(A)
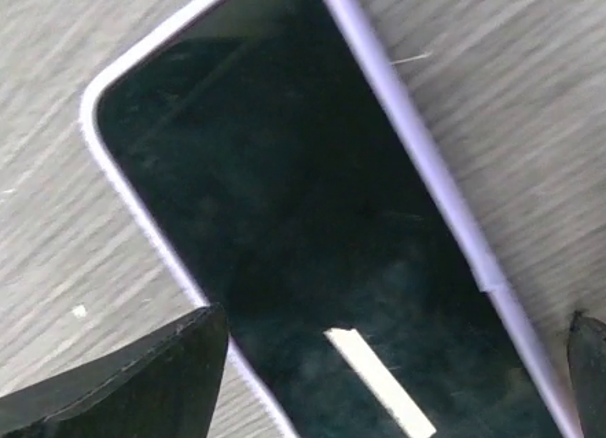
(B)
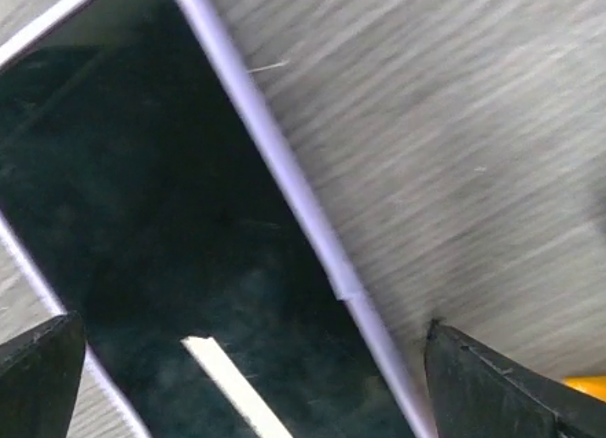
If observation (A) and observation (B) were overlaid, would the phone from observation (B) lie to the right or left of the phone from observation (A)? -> left
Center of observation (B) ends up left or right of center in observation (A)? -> right
